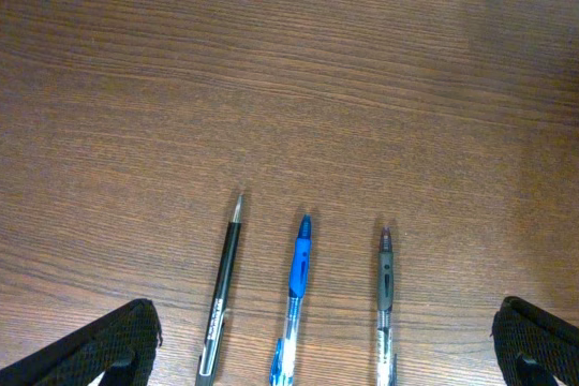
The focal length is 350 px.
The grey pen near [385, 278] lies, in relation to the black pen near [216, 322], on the right side of it in the image.
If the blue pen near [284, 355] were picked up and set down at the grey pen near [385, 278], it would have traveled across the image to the right.
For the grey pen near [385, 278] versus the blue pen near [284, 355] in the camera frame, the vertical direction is up.
